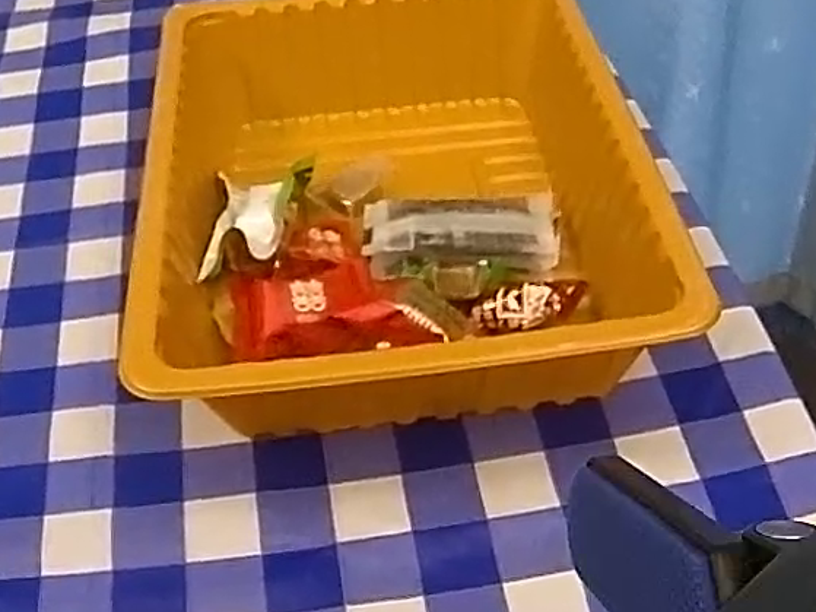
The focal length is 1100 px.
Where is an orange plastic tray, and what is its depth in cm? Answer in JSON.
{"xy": [478, 85], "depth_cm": 58.1}
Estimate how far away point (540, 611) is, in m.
0.352
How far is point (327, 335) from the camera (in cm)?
44.6
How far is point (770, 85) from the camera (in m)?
1.137
